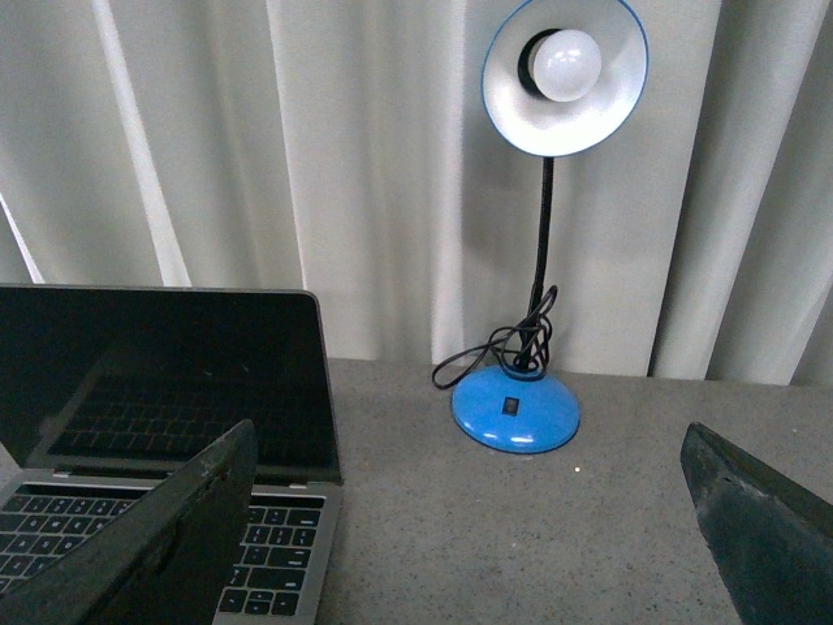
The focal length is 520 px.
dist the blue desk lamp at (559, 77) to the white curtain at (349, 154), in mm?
~237 mm
